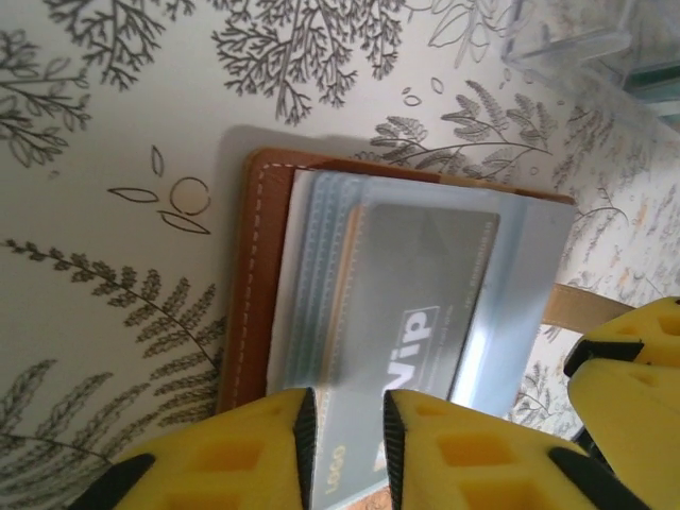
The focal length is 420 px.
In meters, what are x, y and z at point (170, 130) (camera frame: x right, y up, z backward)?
(-0.030, 0.022, -0.071)

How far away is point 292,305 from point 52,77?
0.06m

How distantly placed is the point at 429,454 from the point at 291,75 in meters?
0.07

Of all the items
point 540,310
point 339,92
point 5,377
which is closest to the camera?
point 5,377

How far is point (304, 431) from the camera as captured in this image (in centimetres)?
8.2

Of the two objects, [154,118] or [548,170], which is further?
[548,170]

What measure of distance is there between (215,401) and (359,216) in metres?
0.05

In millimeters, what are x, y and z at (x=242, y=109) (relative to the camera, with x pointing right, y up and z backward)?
(-19, 28, -78)

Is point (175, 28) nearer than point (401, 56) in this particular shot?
Yes

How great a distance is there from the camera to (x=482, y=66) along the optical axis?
0.396ft

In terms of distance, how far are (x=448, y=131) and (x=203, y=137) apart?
0.07m

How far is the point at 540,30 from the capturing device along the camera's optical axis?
0.13 meters

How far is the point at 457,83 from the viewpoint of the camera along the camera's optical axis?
0.12 metres

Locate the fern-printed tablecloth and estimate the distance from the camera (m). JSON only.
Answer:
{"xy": [128, 106], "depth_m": 0.066}

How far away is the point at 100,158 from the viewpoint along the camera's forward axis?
0.07 m

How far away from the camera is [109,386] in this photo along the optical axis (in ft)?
0.25

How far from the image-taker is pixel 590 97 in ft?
0.56

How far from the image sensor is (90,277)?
0.229 feet
